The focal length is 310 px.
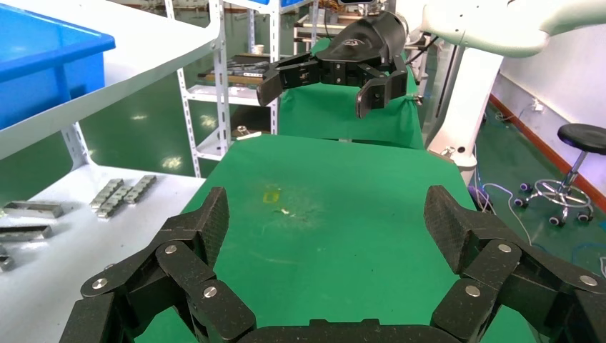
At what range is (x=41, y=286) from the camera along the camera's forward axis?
56.5cm

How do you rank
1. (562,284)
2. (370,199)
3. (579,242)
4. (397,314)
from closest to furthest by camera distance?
(562,284)
(397,314)
(370,199)
(579,242)

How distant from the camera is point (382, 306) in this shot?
453 mm

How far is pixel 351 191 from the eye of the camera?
0.682 m

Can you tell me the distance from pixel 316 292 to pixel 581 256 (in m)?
2.054

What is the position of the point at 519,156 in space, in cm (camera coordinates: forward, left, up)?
(266.6, -186.2, 16.6)

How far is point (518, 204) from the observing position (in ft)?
6.946

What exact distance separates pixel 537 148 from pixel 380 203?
2893 millimetres

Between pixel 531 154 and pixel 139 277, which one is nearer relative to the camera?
pixel 139 277

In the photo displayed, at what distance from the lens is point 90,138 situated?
8.116ft

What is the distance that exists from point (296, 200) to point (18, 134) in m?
0.441

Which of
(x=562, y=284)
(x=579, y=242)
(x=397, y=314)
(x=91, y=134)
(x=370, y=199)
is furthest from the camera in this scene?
(x=91, y=134)

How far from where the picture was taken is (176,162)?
2250 millimetres

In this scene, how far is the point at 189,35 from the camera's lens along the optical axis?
0.713 metres

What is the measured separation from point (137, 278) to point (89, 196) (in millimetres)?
848

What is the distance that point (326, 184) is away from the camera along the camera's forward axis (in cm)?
70.0

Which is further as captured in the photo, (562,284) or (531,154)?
(531,154)

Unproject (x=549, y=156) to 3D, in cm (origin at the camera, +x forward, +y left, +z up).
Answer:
(262.9, -209.5, 16.4)

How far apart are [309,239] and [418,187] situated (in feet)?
1.001

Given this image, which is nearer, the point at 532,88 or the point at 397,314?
the point at 397,314

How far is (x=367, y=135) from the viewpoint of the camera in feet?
7.445

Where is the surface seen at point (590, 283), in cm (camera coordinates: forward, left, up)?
(9.0, -8.3, -3.1)

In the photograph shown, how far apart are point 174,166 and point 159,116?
0.922m
